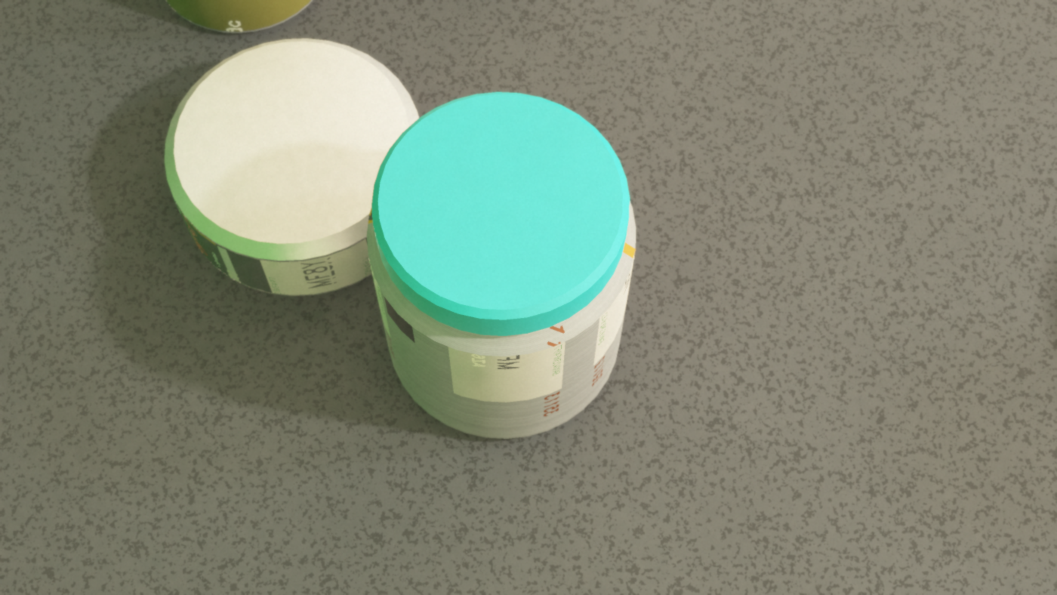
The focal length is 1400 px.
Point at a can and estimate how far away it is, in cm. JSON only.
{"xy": [285, 162], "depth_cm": 45.5}
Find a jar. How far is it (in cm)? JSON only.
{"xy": [501, 262], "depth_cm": 37.4}
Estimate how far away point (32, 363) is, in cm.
46.3
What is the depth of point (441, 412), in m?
0.440
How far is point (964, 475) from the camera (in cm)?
44.9
